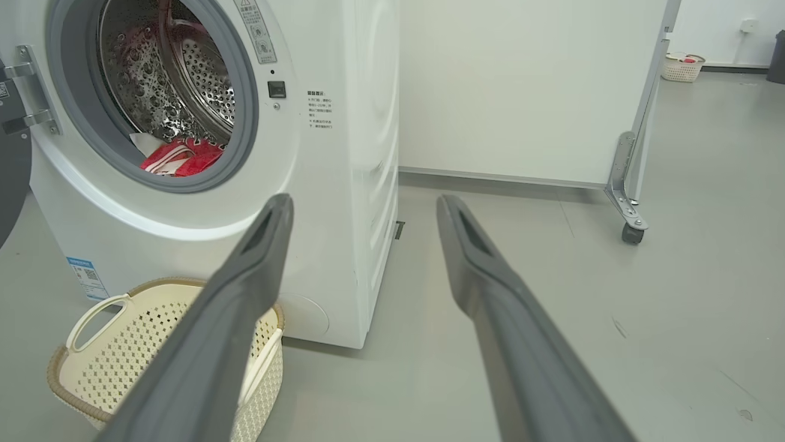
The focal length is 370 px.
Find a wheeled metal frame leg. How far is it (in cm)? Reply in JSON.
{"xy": [632, 234], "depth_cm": 84.6}
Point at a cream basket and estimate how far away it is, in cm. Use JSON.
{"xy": [96, 369], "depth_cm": 53.1}
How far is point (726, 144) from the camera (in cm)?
134.4
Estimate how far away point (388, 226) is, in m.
0.810
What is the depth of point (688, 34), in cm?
235.9
